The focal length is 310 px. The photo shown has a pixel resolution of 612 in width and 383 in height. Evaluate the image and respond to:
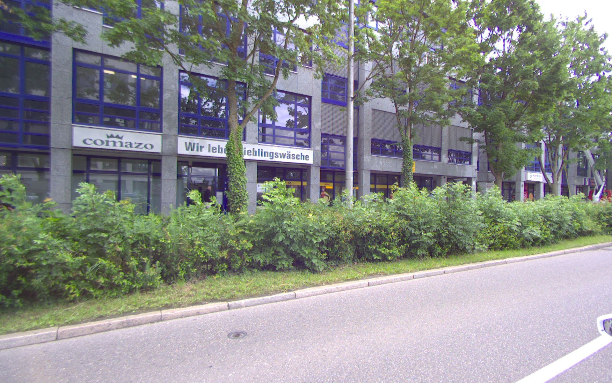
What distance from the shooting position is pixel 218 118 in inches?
586

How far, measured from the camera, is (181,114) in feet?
46.2

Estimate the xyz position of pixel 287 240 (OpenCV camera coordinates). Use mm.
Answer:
(-382, 812, 5683)

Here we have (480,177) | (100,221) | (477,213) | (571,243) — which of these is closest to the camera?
(100,221)

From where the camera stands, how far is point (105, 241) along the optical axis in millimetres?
4314

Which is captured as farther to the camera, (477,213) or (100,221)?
(477,213)

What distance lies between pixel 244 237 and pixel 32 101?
39.0ft

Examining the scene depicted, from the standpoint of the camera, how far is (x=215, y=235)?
5294 mm

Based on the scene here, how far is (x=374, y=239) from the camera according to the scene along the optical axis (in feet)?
23.3

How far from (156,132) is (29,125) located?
431 cm

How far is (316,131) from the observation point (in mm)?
17539

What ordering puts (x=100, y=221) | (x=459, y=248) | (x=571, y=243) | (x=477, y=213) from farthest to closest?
(x=571, y=243)
(x=477, y=213)
(x=459, y=248)
(x=100, y=221)

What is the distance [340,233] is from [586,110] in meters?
23.6

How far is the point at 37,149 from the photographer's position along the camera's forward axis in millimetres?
13429

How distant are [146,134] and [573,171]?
141 ft

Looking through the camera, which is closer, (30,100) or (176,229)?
(176,229)

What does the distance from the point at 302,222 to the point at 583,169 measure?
44.7 m

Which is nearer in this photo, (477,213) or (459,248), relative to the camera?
(459,248)

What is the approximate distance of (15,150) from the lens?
1307cm

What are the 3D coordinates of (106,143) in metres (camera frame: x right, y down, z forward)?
(-7.89, -1.90, 12.29)

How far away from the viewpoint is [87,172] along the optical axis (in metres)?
14.4

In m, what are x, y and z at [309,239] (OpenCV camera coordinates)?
(0.02, 0.83, 5.92)

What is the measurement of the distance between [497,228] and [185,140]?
40.3ft
